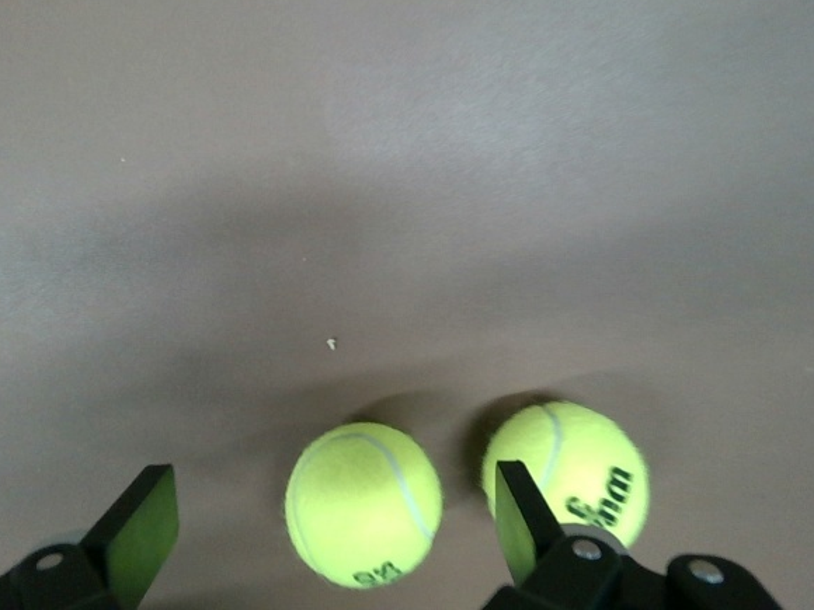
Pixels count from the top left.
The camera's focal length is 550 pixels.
the tennis ball seen at 364,501 real width:
65 millimeters
the tennis ball seen at 364,501 distance from lens:
214 millimeters
